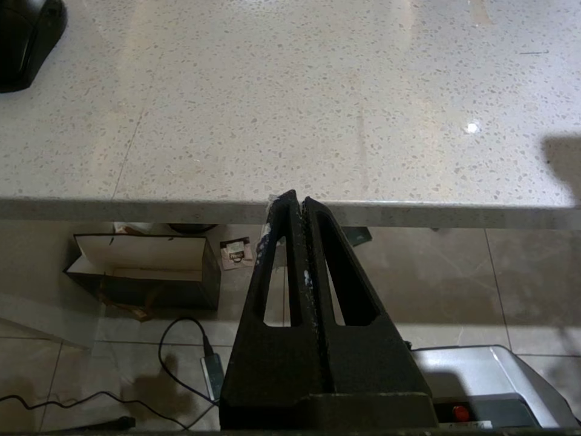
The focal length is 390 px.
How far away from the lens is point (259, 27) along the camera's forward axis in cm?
37.9

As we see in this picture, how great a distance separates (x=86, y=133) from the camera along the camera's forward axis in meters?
0.325

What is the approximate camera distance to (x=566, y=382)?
1013 millimetres

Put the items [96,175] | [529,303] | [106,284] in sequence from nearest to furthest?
[96,175]
[106,284]
[529,303]

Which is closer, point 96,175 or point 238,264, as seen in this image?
point 96,175

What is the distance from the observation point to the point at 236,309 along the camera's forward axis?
110.3 cm

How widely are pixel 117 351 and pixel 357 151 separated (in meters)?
1.007

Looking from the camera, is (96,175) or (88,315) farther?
(88,315)

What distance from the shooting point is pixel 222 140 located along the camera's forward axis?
320 millimetres

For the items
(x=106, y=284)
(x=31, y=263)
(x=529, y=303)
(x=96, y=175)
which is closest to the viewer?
(x=96, y=175)

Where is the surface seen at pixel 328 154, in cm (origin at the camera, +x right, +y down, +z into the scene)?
(3.0, -5.0, 31.4)

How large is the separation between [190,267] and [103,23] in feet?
2.203

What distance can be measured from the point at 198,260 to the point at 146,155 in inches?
26.68

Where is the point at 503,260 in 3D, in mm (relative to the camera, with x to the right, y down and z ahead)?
(601, 120, 1146)

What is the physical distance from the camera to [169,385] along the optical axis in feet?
3.343

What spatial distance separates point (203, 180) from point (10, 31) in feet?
0.792

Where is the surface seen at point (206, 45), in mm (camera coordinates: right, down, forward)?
(-81, -164, 369)

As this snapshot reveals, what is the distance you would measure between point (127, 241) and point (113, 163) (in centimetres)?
68.3

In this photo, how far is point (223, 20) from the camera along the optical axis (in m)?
0.384

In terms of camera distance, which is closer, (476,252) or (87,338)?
(87,338)

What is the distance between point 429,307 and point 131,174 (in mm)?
948

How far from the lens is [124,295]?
101.2 centimetres

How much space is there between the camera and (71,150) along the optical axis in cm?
31.7
